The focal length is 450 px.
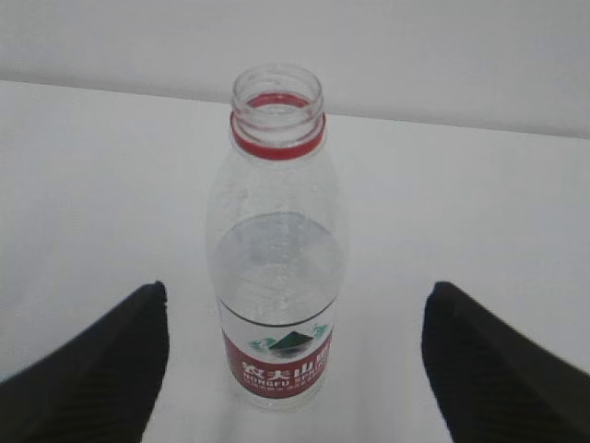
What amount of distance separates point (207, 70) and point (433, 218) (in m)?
0.293

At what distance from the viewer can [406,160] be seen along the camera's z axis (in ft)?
1.495

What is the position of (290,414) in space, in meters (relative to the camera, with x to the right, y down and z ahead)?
(-0.004, 0.138, 0.300)

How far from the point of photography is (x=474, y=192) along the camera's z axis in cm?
43.0

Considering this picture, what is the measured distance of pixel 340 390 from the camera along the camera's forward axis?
1.018ft

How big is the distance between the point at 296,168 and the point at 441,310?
0.077 metres

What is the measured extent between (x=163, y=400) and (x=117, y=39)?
14.82 inches

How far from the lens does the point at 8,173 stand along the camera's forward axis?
0.433 metres

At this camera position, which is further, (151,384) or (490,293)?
(490,293)

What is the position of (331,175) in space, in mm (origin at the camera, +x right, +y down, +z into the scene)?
(34, -29, 440)

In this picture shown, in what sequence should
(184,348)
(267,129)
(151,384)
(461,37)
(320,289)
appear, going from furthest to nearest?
1. (461,37)
2. (184,348)
3. (320,289)
4. (267,129)
5. (151,384)

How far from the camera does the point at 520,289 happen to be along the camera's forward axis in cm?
36.3

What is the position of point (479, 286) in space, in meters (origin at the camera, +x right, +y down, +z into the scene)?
(0.147, 0.065, 0.365)

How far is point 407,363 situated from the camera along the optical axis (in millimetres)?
323

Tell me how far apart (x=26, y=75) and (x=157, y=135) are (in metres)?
0.212

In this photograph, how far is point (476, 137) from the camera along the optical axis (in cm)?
47.9

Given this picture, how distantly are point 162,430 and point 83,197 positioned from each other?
223 mm

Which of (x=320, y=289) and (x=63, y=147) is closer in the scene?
(x=320, y=289)

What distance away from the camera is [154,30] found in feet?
1.565

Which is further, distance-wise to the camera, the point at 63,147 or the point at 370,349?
the point at 63,147

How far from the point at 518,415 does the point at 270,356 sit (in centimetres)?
16.6

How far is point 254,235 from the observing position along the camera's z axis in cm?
17.9

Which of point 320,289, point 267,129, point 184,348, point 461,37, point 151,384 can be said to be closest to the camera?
point 151,384
